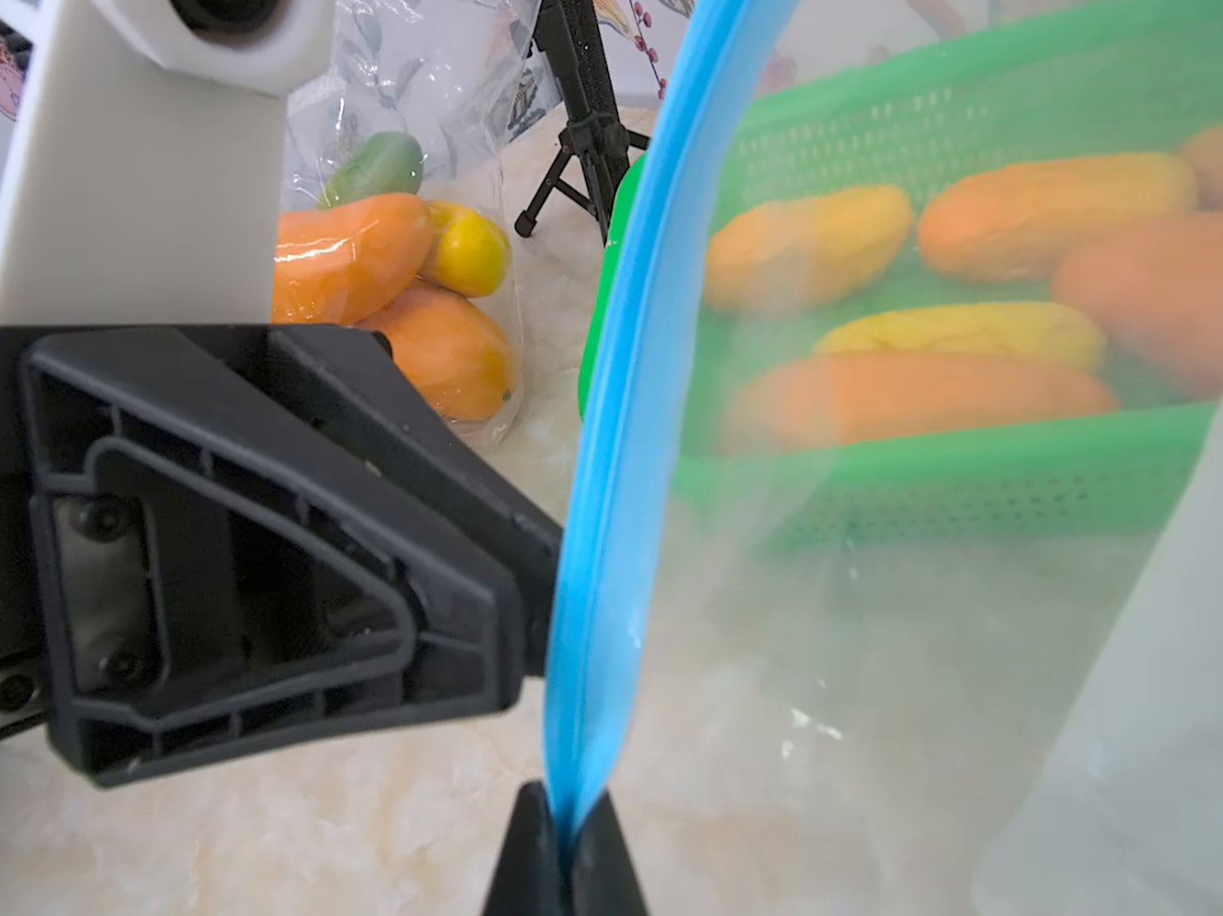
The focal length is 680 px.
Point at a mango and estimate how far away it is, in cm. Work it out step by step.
Pixel: (1007, 220)
Edge pixels: (1052, 161), (1063, 256)
Size in pixels = √((1063 - 1052)² + (256 - 161)²) = 96 px
Real size ≈ 4.4 cm
Distance from the camera = focal length · real size / size in pixels = 680 · 4.4 / 96 = 31.2 cm
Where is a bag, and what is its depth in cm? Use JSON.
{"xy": [395, 249], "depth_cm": 37.6}
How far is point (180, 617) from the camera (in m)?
0.10
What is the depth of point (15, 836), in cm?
36.5
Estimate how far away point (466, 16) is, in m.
0.41
